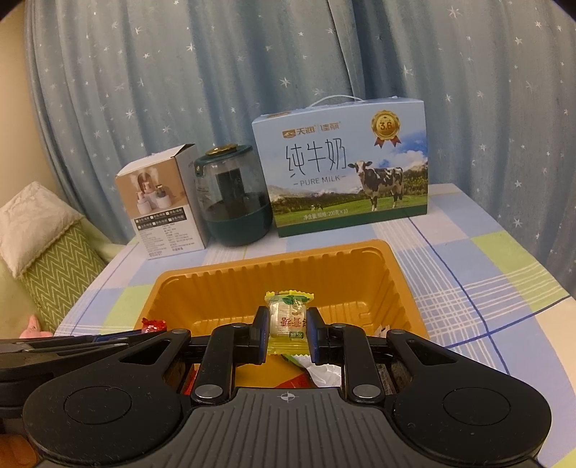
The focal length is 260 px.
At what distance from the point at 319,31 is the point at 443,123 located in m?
0.34

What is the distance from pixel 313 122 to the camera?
36.8 cm

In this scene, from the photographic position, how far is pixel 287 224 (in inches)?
17.95

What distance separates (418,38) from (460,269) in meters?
0.49

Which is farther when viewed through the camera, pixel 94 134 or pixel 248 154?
pixel 94 134

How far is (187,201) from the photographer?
1.446ft

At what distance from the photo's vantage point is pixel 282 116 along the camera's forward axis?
0.37 meters

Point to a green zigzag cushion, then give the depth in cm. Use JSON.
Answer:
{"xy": [57, 266], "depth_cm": 80.5}

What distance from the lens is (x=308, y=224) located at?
17.92 inches

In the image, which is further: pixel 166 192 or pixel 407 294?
pixel 166 192

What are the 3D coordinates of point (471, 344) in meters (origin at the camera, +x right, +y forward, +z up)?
(0.190, 0.219, -0.098)

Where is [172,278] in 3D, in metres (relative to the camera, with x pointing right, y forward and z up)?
(-0.137, 0.304, -0.035)

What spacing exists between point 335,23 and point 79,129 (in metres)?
1.16

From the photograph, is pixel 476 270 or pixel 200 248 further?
pixel 200 248

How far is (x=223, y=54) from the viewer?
1.806ft

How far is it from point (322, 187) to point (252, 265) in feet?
0.65

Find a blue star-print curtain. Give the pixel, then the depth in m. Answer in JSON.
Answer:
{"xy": [180, 90], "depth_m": 0.649}

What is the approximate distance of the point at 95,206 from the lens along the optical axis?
1.09 m

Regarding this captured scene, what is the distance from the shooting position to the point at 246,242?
1.524 ft
